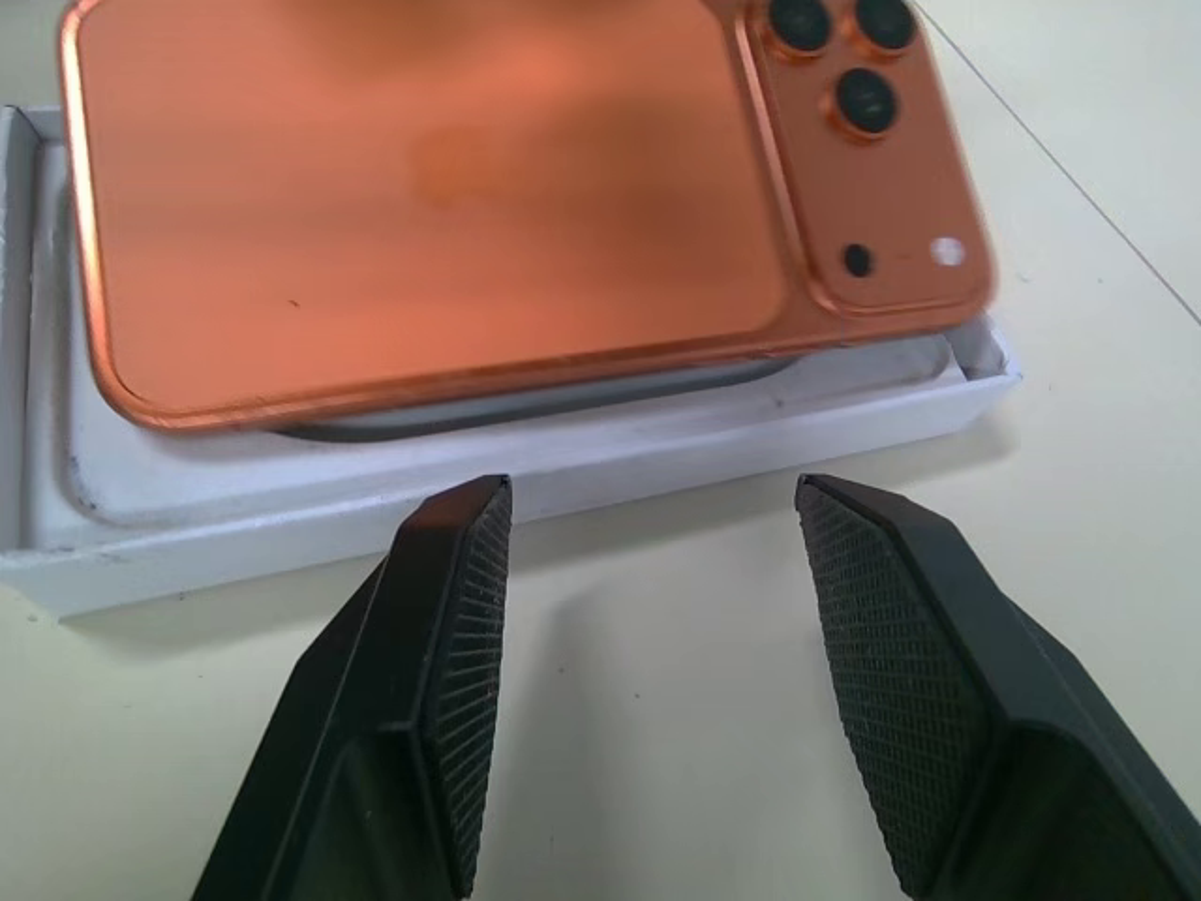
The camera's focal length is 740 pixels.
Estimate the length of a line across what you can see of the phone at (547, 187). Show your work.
True size ≈ 15.9 cm
Edges: (78, 219), (962, 160)
Size in the image = √((962 - 78)² + (219 - 160)²) = 886 px
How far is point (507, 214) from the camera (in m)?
0.123
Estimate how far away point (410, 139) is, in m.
0.123
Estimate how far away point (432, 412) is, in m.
0.126
